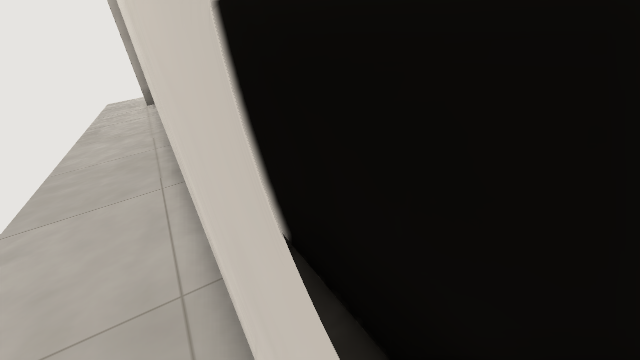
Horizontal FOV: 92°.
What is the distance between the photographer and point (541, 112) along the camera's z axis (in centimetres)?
9.8

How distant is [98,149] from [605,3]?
1403mm

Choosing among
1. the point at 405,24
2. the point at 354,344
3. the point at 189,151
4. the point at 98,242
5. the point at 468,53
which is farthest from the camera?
the point at 98,242

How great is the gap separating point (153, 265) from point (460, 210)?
0.44m

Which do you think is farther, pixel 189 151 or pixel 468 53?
pixel 468 53

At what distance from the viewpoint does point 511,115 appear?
106 mm

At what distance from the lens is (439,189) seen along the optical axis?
0.485 feet

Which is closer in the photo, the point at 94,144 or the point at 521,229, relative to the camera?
the point at 521,229

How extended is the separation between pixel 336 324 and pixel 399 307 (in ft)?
0.36

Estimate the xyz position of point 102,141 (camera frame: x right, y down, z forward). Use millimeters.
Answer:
(-893, -158, 1277)

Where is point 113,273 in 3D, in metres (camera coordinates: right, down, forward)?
(-0.292, 0.132, 0.440)

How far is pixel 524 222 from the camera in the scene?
11.5 centimetres

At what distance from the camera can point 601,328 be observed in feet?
0.34

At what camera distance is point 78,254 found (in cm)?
50.1

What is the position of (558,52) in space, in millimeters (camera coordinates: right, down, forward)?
(68, -36, 89)

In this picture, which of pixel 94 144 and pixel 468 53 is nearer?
pixel 468 53

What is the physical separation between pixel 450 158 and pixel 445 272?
6.5cm

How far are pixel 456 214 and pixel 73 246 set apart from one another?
62.2cm

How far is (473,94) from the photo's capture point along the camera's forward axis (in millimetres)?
116

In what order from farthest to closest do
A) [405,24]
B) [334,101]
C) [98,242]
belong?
1. [98,242]
2. [334,101]
3. [405,24]

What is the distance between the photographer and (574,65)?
8.6 centimetres

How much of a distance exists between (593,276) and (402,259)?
0.10 metres

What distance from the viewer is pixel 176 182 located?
0.73m
